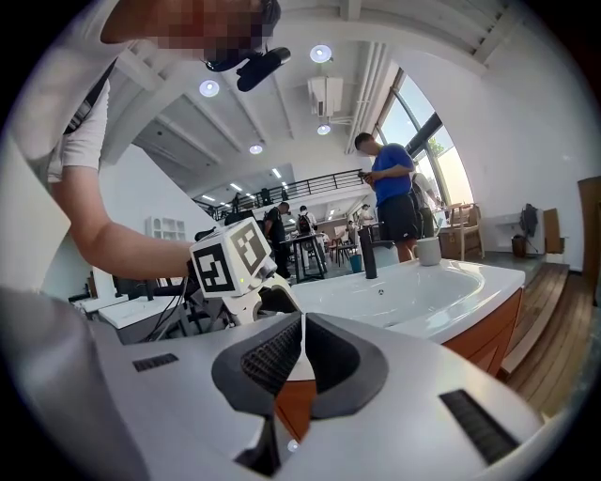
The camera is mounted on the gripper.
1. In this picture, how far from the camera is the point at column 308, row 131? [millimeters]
That's 5285 millimeters.
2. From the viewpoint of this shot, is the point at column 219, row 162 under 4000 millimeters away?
No.
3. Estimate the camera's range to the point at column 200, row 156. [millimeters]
That's 4939 millimeters.
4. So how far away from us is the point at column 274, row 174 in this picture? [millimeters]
Approximately 6179 millimeters.
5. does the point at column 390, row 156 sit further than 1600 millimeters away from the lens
No.
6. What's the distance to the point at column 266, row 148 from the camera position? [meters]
5.625 meters from the camera.
